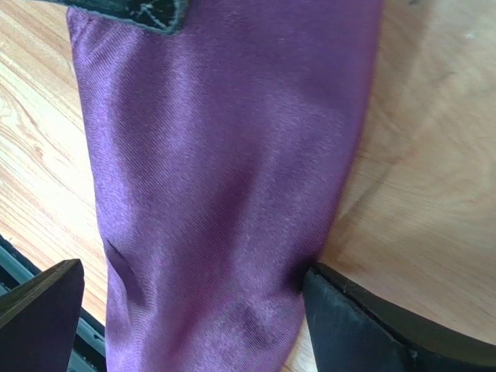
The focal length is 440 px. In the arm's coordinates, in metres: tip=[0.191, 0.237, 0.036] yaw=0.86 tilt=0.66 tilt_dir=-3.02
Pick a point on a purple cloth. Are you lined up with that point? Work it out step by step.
Purple cloth: pixel (226, 104)
Going straight down, the gripper lands at: (190, 270)
Offset right in the picture ≈ 0.010 m
Offset up in the picture ≈ 0.056 m
Picture right, in the arm's axes = (cos(yaw), sin(yaw)) = (cos(0.86), sin(0.86)) = (0.652, 0.758)
Picture up, in the arm's axes = (-sin(yaw), cos(yaw)) = (-0.758, 0.652)
Move = offset right × picture right + offset up × picture up = 0.010 × (0.652, 0.758) + 0.056 × (-0.758, 0.652) = (-0.036, 0.044) m
New position = tip + move = (0.191, 0.237) + (-0.036, 0.044) = (0.155, 0.281) m
Distance to move = √((-0.036)² + 0.044²) = 0.057 m
Lined up (within 0.02 m)? 0.057 ≥ 0.02, so no
